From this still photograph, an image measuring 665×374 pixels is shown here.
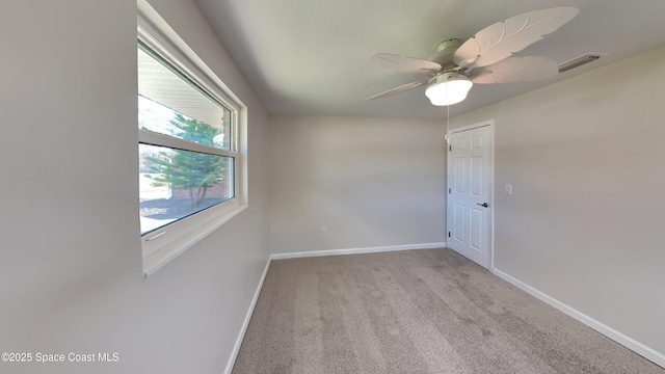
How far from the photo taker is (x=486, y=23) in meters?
1.25

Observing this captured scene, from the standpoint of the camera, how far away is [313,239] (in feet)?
11.4

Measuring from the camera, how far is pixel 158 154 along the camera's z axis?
0.94 m

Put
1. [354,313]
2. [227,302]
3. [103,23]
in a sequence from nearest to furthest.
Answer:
[103,23]
[227,302]
[354,313]

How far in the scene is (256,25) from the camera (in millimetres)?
1268

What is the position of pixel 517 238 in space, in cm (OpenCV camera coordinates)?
(211, 58, 254)

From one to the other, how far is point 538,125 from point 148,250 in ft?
10.8

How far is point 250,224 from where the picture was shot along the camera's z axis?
217 cm

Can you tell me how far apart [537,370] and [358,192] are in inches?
98.8

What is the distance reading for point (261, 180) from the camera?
2.69m

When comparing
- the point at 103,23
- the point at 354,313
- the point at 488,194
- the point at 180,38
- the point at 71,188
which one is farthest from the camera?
the point at 488,194

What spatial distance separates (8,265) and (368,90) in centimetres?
240

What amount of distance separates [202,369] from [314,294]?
1.36 meters

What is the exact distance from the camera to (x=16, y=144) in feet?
1.31

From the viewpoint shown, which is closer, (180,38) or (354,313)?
(180,38)

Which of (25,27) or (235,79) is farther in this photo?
(235,79)

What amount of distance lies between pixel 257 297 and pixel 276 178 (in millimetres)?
1627

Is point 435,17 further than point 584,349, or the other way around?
point 584,349

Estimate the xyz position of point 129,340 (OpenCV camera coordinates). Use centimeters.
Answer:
(-61, 46, 67)

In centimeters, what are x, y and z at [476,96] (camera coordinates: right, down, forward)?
(161, -102, 250)

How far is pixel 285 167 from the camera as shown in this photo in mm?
3322

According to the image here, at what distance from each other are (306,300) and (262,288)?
0.57 m

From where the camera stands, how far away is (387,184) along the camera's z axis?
11.8 feet
